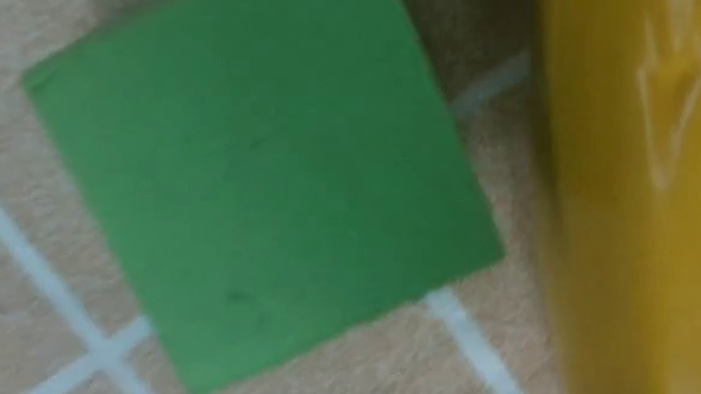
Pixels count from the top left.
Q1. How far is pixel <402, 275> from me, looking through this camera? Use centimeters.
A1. Approximately 11cm.

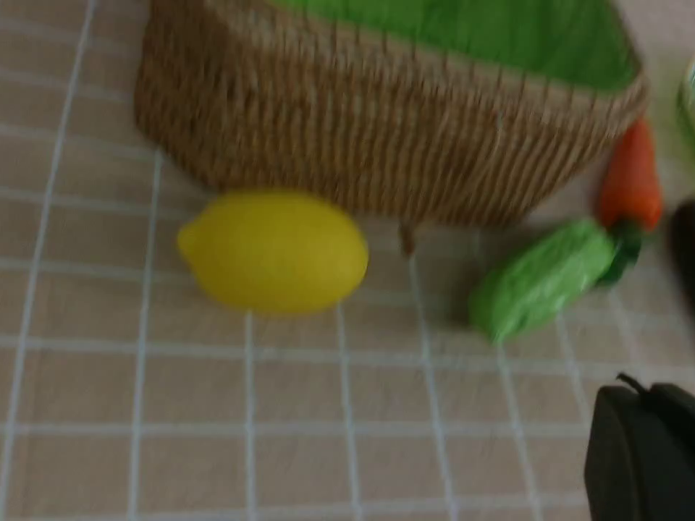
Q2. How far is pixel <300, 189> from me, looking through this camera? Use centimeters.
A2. Approximately 36cm.

